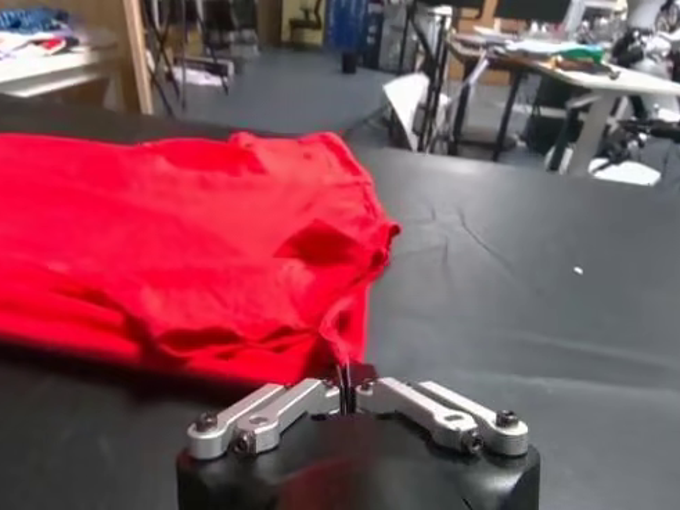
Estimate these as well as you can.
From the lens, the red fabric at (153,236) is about 31.9 cm away.
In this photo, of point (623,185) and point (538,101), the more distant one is point (538,101).
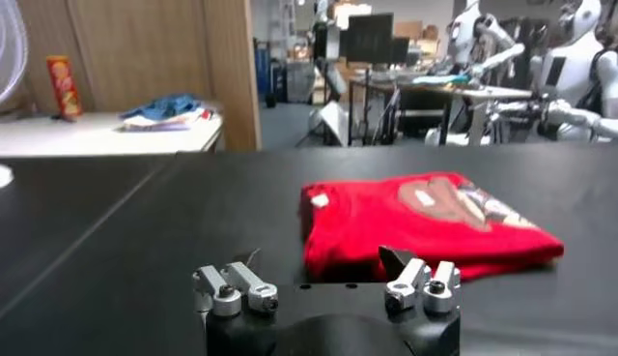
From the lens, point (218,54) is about 127.9 cm away.
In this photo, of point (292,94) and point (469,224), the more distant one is point (292,94).
